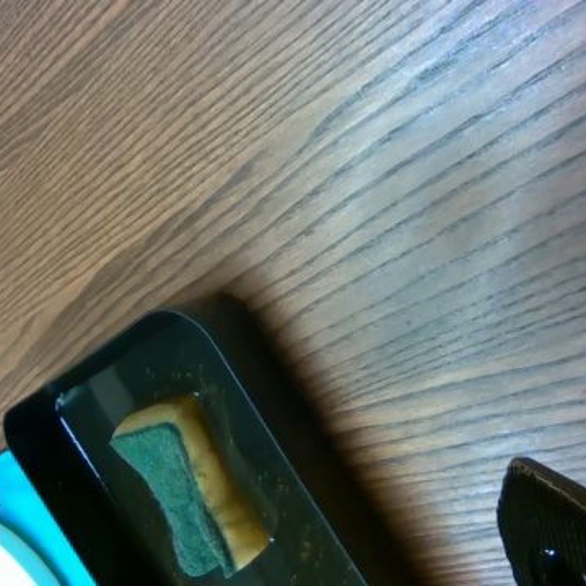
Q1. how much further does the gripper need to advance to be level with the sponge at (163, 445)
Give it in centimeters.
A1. 14.1 cm

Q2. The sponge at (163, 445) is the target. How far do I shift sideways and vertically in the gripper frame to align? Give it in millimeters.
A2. 42 mm left / 113 mm down

